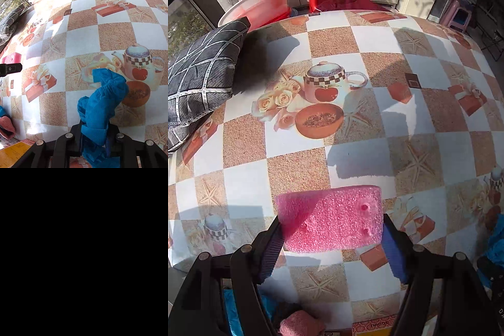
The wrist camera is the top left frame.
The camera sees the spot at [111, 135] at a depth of 7 cm.
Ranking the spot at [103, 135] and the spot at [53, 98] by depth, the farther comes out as the spot at [53, 98].
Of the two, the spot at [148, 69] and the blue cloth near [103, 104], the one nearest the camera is the blue cloth near [103, 104].
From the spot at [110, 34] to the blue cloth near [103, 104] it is 14 cm.
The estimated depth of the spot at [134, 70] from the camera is 14 cm.
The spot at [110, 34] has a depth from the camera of 16 cm.
